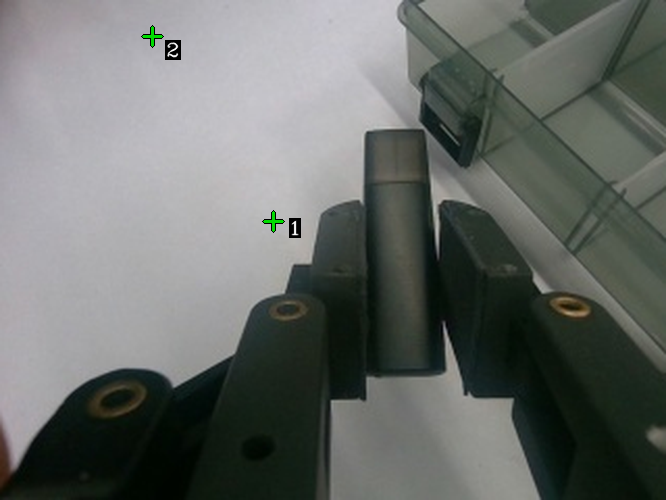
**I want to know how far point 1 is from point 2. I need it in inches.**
4.8 inches.

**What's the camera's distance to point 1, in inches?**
6.7 inches.

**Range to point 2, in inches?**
8.7 inches.

